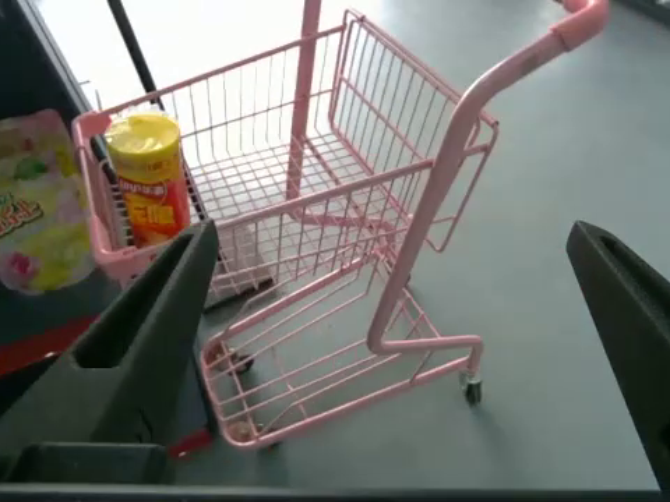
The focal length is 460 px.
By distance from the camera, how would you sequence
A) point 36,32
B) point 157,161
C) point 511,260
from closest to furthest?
point 157,161 → point 36,32 → point 511,260

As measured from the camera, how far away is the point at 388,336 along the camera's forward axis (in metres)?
1.23

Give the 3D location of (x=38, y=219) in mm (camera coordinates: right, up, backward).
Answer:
(-410, 43, -661)

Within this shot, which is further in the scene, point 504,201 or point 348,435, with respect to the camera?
point 504,201

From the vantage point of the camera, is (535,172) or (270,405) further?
(535,172)

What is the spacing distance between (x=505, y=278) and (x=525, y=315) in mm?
129

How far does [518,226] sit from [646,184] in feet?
1.78

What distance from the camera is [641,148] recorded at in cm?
169.1

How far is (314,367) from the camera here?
1.16 metres

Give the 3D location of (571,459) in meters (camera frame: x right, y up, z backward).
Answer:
(0.529, -0.466, -1.005)

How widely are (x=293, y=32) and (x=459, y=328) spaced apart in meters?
1.89

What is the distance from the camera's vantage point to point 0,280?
749 millimetres

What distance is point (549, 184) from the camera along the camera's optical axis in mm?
1576

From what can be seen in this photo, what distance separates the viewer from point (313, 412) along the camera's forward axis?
108.7 cm

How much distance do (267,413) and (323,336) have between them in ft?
0.80

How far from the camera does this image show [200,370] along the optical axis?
3.419ft

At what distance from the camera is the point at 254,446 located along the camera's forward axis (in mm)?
932

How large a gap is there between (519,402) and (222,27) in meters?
2.32

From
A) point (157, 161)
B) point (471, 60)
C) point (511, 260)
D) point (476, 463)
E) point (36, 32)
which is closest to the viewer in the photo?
point (157, 161)

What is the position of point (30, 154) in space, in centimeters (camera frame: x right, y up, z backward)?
(-41.2, 13.2, -64.7)

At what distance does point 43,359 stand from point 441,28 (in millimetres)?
2452

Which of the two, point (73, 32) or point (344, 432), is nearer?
point (344, 432)

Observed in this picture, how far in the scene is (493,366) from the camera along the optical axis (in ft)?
3.81
